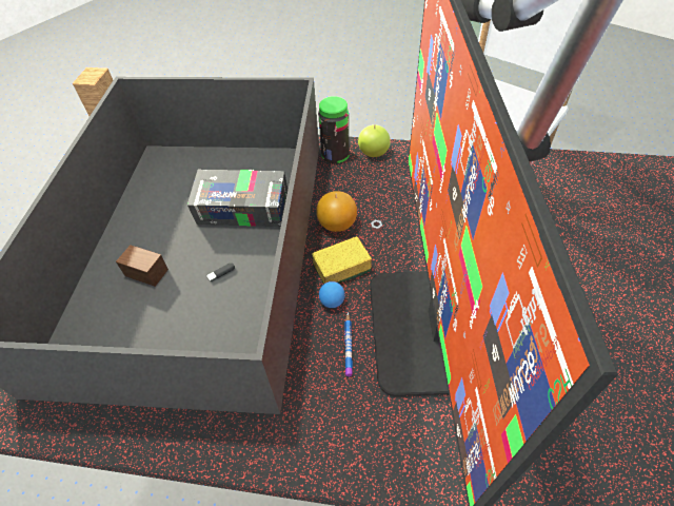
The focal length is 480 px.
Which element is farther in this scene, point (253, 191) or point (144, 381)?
point (253, 191)

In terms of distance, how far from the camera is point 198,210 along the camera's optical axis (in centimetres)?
88.8

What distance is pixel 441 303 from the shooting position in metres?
0.614

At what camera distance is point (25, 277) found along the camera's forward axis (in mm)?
718

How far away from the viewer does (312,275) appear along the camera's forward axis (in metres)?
0.843

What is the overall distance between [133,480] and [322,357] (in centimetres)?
112.8

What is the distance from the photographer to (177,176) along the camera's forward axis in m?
1.017

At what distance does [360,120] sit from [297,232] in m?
1.987

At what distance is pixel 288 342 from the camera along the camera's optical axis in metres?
0.734

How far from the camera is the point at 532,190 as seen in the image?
314 mm

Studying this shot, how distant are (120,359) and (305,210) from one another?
0.420 m

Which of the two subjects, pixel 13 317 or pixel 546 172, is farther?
pixel 546 172

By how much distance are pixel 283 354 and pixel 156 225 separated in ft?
1.343

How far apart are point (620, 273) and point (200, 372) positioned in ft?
2.307

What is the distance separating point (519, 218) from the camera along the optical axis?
332 millimetres

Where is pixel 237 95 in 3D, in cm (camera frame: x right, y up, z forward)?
(-20.1, 31.8, 96.7)

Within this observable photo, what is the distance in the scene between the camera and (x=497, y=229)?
381mm

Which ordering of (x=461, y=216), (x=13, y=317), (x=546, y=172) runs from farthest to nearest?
(x=546, y=172) → (x=13, y=317) → (x=461, y=216)

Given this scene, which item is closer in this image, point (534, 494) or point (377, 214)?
point (534, 494)

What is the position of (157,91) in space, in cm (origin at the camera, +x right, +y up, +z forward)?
(-36.4, 32.8, 97.2)

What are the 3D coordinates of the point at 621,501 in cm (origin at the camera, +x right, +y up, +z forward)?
(35.8, -31.2, 60.3)

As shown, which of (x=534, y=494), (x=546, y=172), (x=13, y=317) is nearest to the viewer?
(x=534, y=494)

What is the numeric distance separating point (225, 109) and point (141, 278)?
1.295ft
